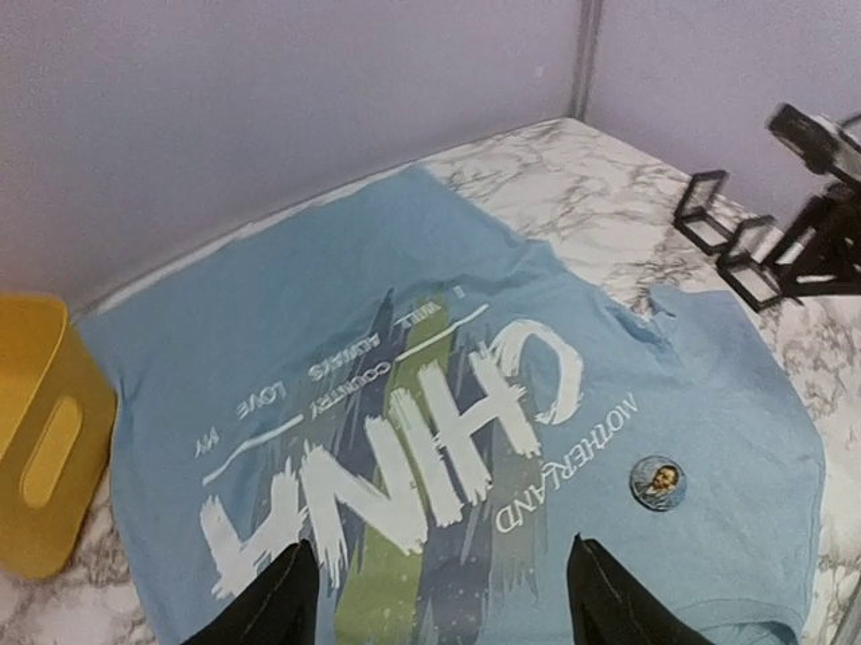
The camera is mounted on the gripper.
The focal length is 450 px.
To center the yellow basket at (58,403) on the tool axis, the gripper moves 25.8 centimetres left and 5.3 centimetres down.
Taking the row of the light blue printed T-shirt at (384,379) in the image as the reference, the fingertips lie below it.
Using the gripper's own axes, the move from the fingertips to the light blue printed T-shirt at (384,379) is 4.5 centimetres left, 9.6 centimetres down and 24.7 centimetres forward.
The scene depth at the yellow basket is 23.0 centimetres.
